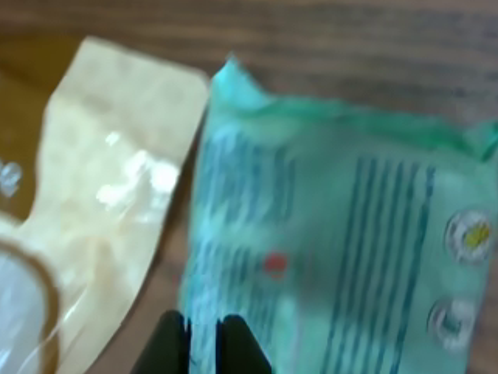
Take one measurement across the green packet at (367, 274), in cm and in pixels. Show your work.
Physical size ~ 7.0 cm
Endpoints: (189, 242), (483, 296)
Size in pixels = sqrt((483 - 189)**2 + (296 - 242)**2) = 299 px
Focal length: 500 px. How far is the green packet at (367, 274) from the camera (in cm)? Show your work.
Distance = focal length * physical size / size in pixels = 500 * 7.0 / 299 = 11.7 cm
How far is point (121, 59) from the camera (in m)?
0.154
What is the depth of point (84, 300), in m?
0.155
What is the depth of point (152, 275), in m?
0.161
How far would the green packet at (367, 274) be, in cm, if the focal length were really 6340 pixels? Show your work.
Distance = focal length * physical size / size in pixels = 6340 * 7.0 / 299 = 148.4 cm
